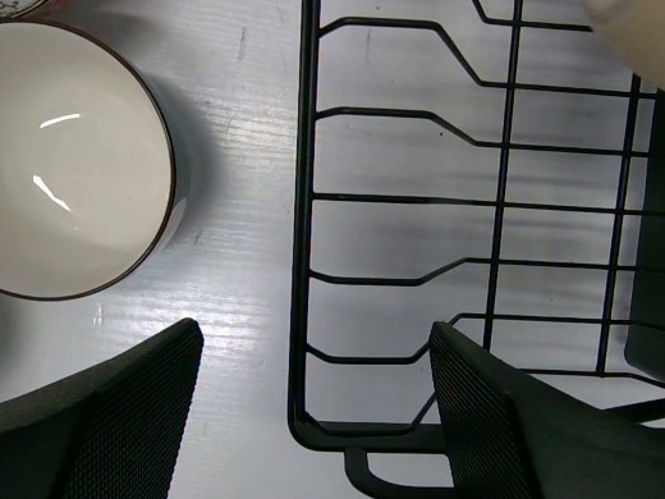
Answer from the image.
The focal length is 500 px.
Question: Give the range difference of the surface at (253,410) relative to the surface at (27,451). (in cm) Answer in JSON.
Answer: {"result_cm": 21.9}

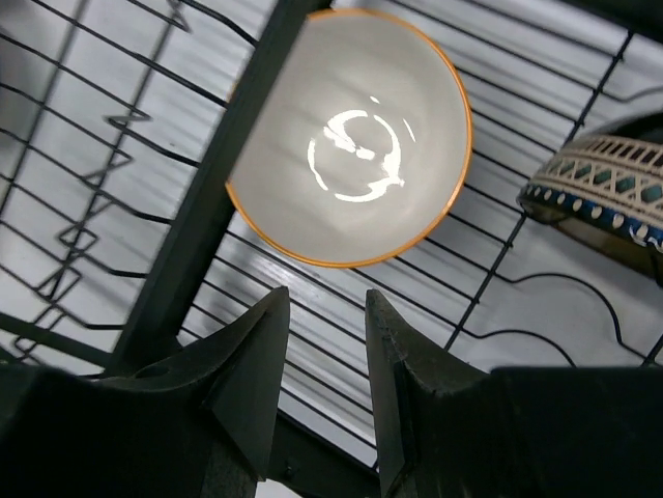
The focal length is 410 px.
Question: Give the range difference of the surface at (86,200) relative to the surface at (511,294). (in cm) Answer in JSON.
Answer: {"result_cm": 6.0}

